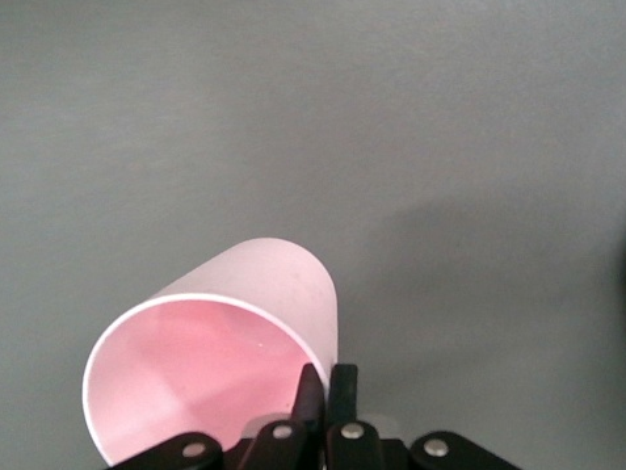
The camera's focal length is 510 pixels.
Find the distance between the surface at 49,343 and the surface at 423,11.
(A) 32 centimeters
(B) 58 centimeters
(C) 18 centimeters
(A) 32 centimeters
Find the distance between the surface at 219,450 and the surface at 427,133.
(A) 32 centimeters
(B) 23 centimeters
(C) 46 centimeters
(D) 65 centimeters
(B) 23 centimeters
Find the distance between the surface at 208,122 and the surface at 339,45.
(A) 16 centimeters
(B) 5 centimeters
(C) 9 centimeters
(D) 3 centimeters
(C) 9 centimeters
The surface at 339,45 — depth?
(A) 29 centimeters
(B) 53 centimeters
(A) 29 centimeters
For this image, is the surface at 49,343 less than 24 centimeters away from the camera?
(A) Yes
(B) No
(B) No
